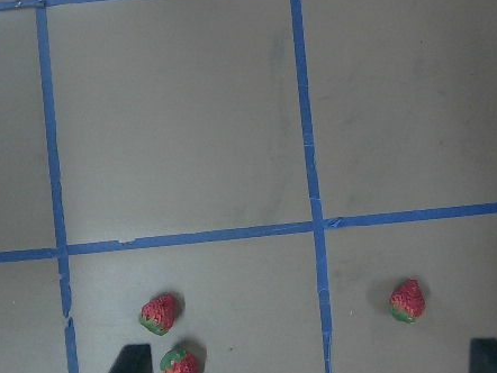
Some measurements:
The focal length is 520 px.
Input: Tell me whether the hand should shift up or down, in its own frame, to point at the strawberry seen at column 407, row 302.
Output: You'd move down.
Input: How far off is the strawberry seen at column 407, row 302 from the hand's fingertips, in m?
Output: 0.333 metres in a straight line.
